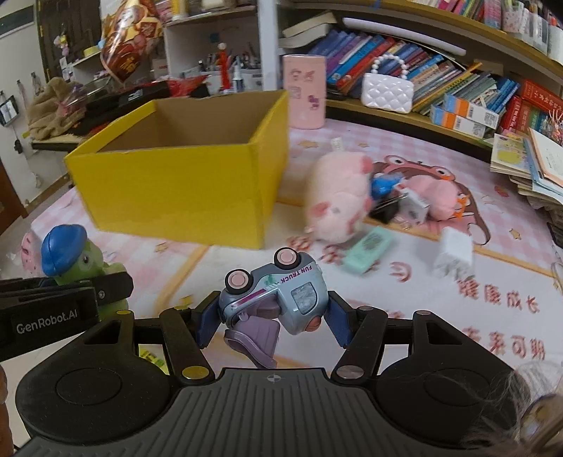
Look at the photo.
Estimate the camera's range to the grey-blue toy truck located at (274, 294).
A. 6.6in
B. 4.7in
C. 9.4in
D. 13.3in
B
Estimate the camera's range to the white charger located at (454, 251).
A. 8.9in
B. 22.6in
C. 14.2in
A
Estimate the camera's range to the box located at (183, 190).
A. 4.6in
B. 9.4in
B
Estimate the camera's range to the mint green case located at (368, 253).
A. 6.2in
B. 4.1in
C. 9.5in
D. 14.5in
C
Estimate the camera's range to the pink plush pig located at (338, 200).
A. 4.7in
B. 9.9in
B
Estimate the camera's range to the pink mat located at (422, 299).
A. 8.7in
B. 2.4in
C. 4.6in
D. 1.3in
A
